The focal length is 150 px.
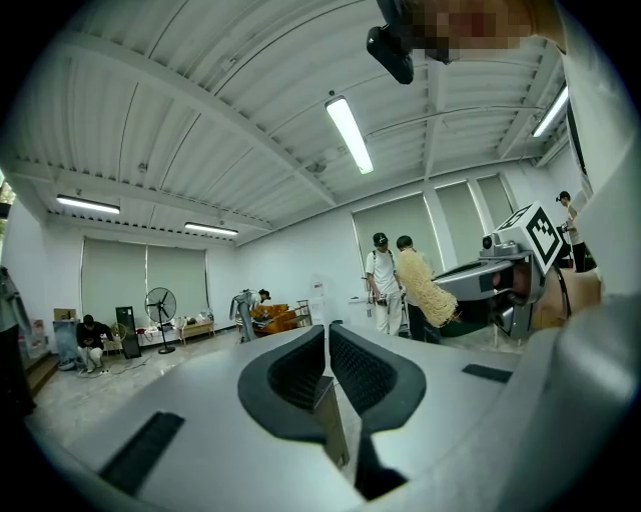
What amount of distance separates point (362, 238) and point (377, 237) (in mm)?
1257

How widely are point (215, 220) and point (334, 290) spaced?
3.170 m

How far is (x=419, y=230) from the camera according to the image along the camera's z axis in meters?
2.747

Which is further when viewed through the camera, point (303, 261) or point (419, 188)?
point (303, 261)

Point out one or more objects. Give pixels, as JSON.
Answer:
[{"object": "sponge", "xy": [426, 291]}]

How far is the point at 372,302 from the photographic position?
226.0cm

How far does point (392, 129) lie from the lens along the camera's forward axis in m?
1.448

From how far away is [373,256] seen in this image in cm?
211.5

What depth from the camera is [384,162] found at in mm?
2212

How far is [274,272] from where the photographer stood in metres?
4.098

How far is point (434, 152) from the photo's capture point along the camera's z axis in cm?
167.2

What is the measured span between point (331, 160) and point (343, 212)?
5.580 feet

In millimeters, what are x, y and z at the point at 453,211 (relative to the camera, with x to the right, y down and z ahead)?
(2655, -846, 2408)

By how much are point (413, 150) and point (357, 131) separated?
1336 mm

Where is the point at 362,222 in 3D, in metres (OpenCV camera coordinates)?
(0.902, -0.690, 3.258)

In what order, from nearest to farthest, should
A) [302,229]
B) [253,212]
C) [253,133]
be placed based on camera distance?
[253,133] → [253,212] → [302,229]

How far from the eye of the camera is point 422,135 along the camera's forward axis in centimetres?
157.5

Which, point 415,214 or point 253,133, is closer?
point 253,133
